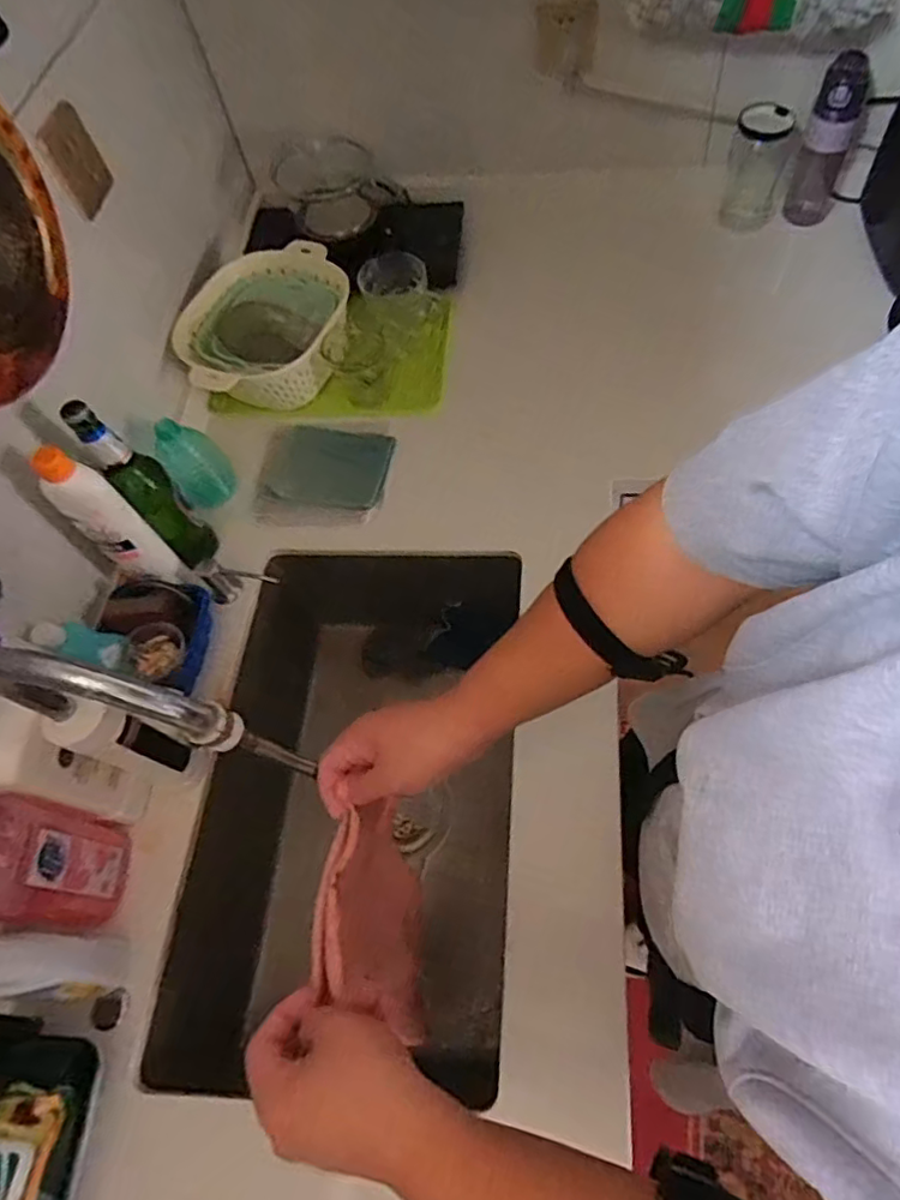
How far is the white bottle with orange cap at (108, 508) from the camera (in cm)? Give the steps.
Endpoints: (37, 448), (173, 584)
True size ≈ 21.4 cm
Size in pixels = sqrt((173 - 37)^2 + (584 - 448)^2) = 192 px
Focal length ≈ 670 px
Depth = focal length * true size / size in pixels = 670 * 21.4 / 192 = 74.7 cm
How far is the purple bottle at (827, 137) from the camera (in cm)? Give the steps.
Endpoints: (863, 51), (795, 226)
True size ≈ 31.2 cm
Size in pixels = sqrt((863 - 795)^2 + (226 - 51)^2) = 188 px
Depth = focal length * true size / size in pixels = 670 * 31.2 / 188 = 111.2 cm
